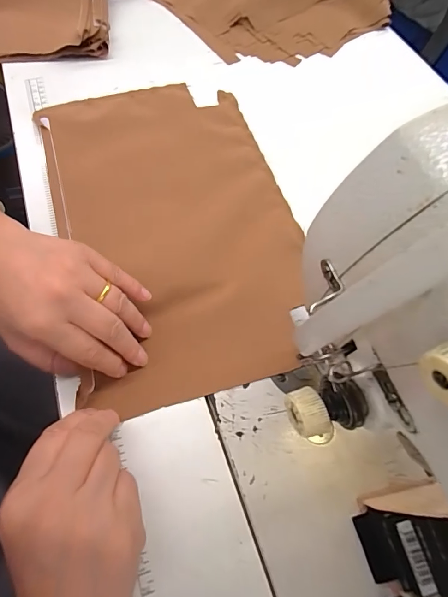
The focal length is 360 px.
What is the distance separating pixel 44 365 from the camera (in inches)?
10.38

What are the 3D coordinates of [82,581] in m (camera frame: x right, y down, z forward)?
(-0.074, 0.138, 0.189)

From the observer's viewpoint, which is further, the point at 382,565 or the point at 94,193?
the point at 94,193

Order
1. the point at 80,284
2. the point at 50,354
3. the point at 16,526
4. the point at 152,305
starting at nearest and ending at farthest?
the point at 16,526 < the point at 80,284 < the point at 50,354 < the point at 152,305

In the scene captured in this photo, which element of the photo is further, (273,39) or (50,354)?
(273,39)

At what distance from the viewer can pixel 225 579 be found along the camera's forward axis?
10.33 inches

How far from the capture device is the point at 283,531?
0.910 feet

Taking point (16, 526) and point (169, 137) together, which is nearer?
point (16, 526)

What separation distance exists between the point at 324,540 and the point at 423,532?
0.198 feet

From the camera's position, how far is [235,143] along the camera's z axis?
1.298 ft

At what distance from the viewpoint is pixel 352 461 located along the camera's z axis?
0.30m

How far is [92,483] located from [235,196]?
0.27 meters

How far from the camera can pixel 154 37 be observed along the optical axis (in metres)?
0.44

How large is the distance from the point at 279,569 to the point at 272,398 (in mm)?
104

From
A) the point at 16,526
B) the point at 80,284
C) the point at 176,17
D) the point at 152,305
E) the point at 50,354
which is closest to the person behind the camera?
the point at 16,526

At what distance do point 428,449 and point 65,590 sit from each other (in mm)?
181

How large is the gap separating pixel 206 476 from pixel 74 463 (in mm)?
106

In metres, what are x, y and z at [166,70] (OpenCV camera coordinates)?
(-0.076, -0.294, 0.420)

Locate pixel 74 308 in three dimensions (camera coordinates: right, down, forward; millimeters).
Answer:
(-103, 5, 231)

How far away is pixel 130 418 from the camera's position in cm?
28.2

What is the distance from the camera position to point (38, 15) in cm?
40.5

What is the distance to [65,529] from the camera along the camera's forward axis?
185 millimetres

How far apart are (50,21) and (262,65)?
29.0 cm
